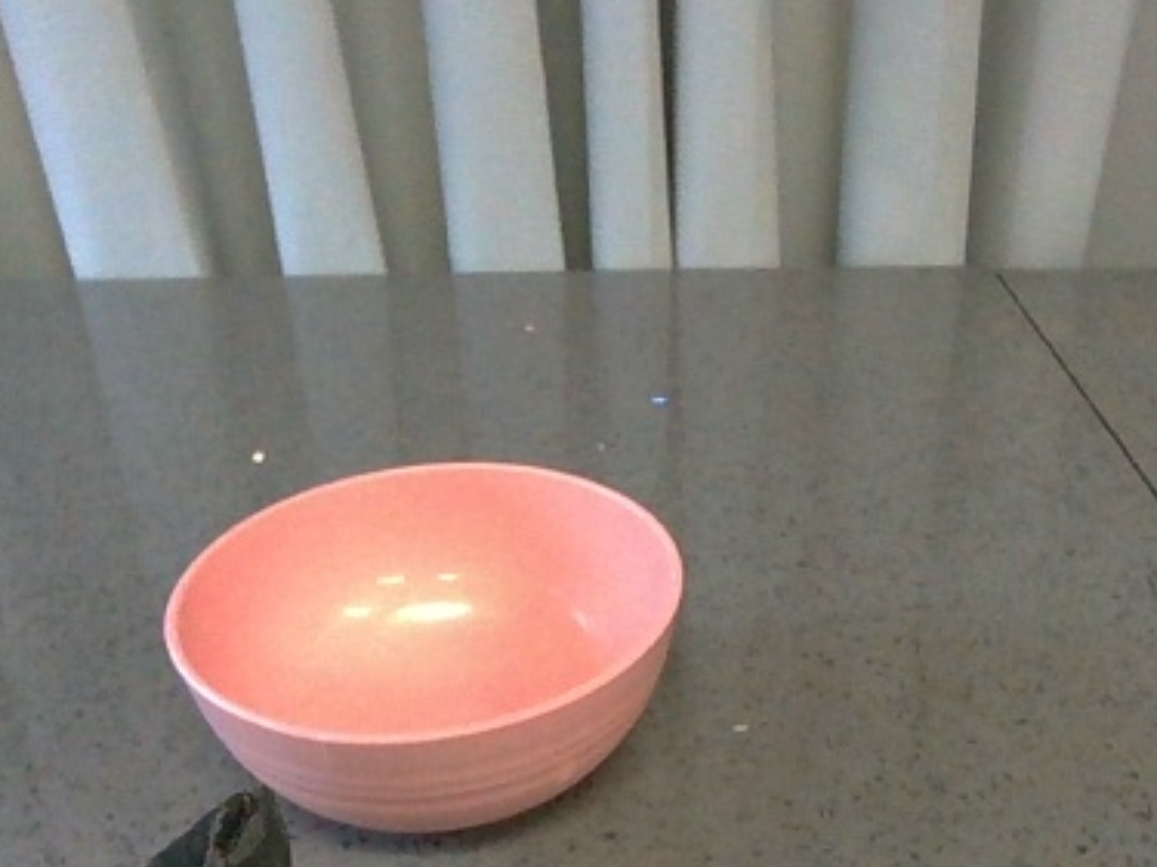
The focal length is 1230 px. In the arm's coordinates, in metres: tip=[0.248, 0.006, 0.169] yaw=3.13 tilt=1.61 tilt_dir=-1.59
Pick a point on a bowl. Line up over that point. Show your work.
Bowl: pixel (424, 640)
Going straight down, the gripper lands: below the image
Gap right in the image: about -0.084 m
Gap up in the image: about 0.257 m
Image right, in the arm's axes = (cos(yaw), sin(yaw)) = (cos(3.13), sin(3.13)) = (-1.000, 0.012)
Image up, in the arm's axes = (-sin(yaw), cos(yaw)) = (-0.012, -1.000)
Move = gap right * image right + gap up * image up = -0.084 * (-1.000, 0.012) + 0.257 * (-0.012, -1.000) = (0.081, -0.258) m
Goal = tip + move = (0.248, 0.006) + (0.081, -0.258) = (0.329, -0.252) m
Distance to move = sqrt(0.081^2 + (-0.258)^2) = 0.270 m
Lined up before moving (within 0.02 m)? 0.270 >= 0.02, so no
